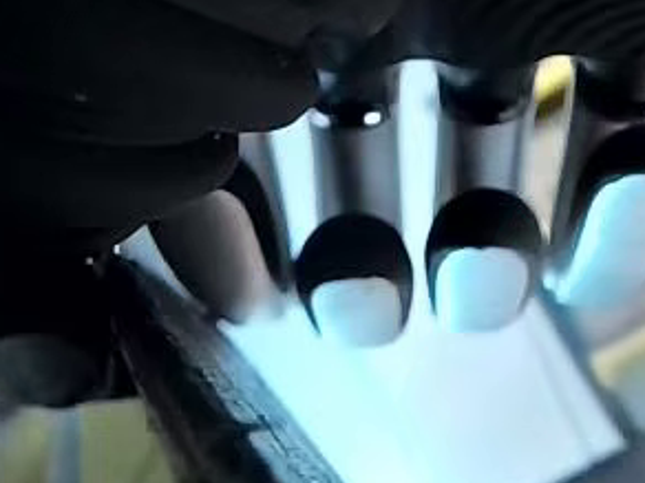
Operator: Let me know the depth of point x=321, y=290. (in cm) Format: JSON
Robot: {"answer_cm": 11.7}
Operator: Between point x=133, y=122 and point x=248, y=327, how far is it (cm)? Format: JSON
Robot: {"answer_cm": 6.4}
Operator: Estimate the distance from the camera to point x=310, y=51. (in cm) Format: JSON
Robot: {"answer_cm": 7.4}
